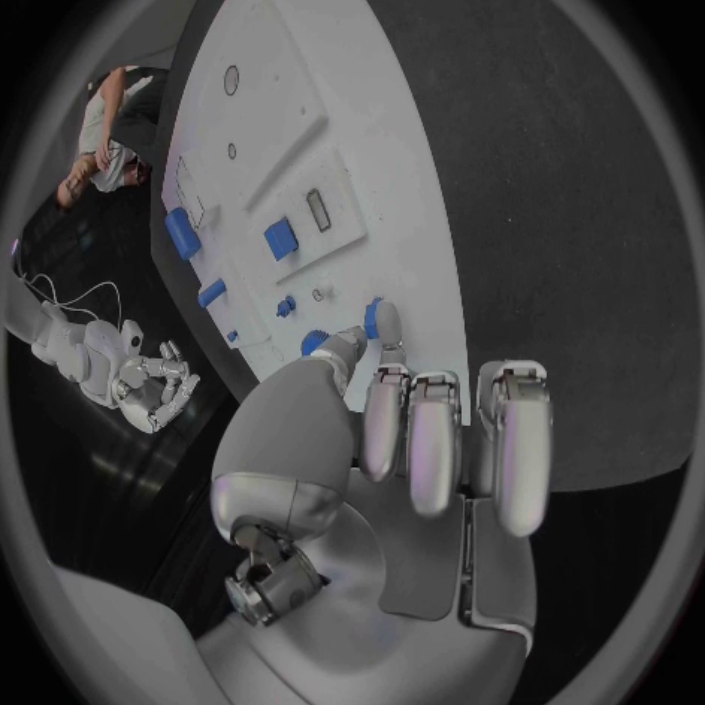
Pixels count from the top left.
how far away is the point at [302, 283] from the camera in this shot
~184 millimeters
Work out how much farther the point at [522, 344] lies from the camera than the point at [484, 205] does.
~27 millimeters
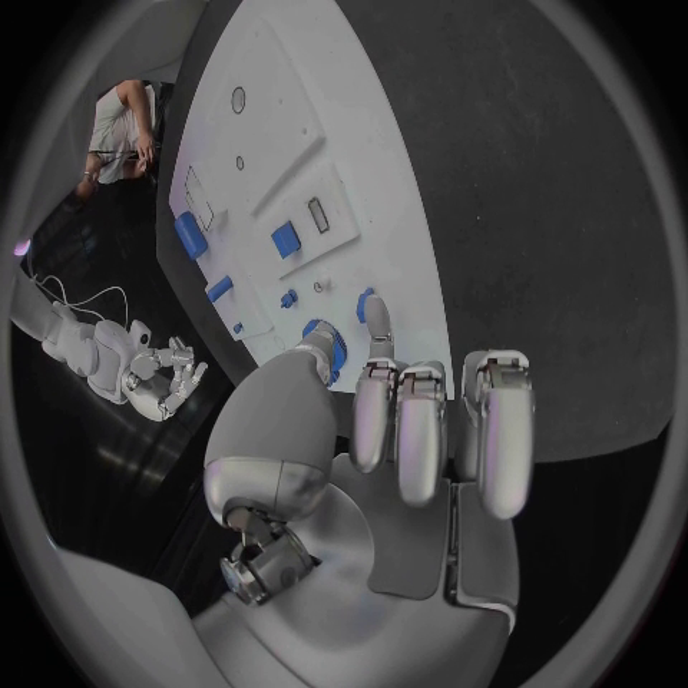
how far away is the point at [187, 277] from the camera in this shot
~393 millimeters
Work out how much farther the point at [429, 346] lies from the camera than the point at [402, 248] does.
~36 millimeters
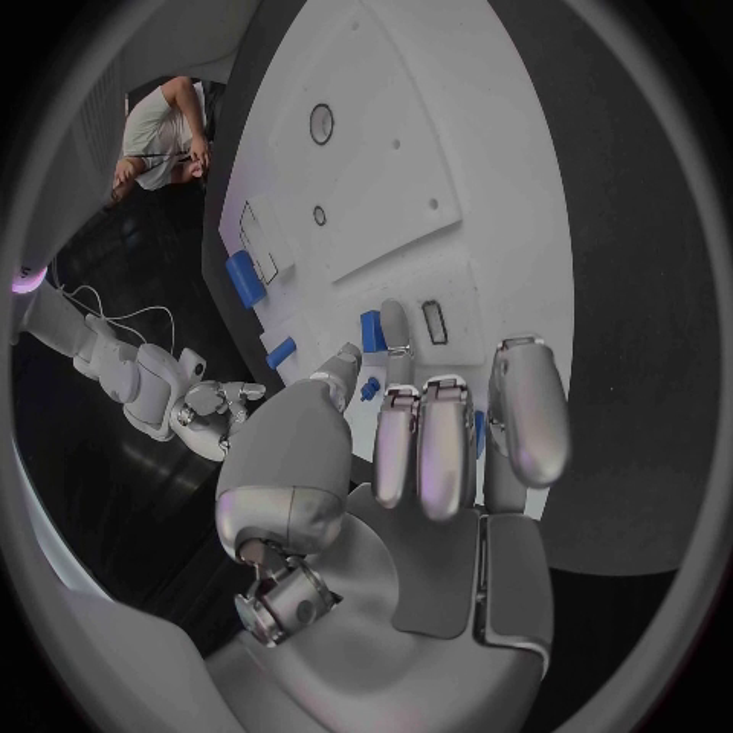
how far away is the point at [448, 266] from the camera in this shot
~100 millimeters
Work out how much farther the point at [419, 371] lies from the camera than the point at [405, 283] does.
~39 millimeters
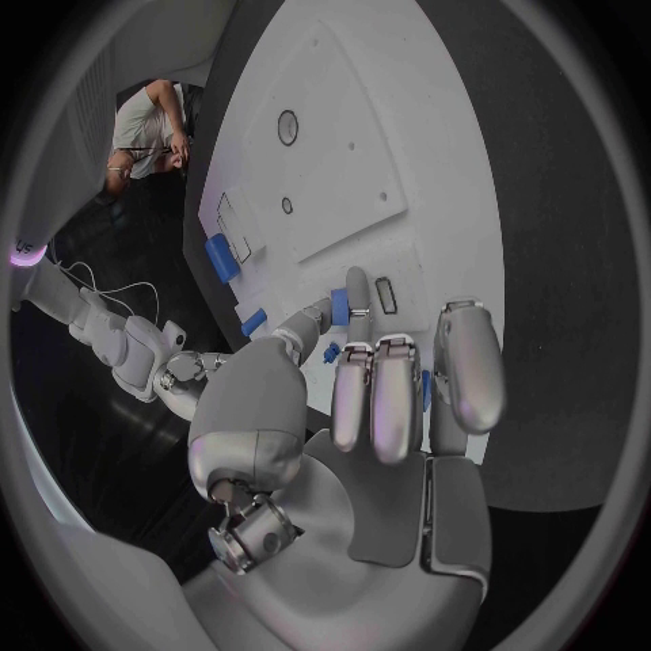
how far away is the point at [434, 140] from the camera in this shot
~68 millimeters
Work out how much farther the point at [225, 277] lies from the camera than the point at [472, 167] does.
~186 millimeters
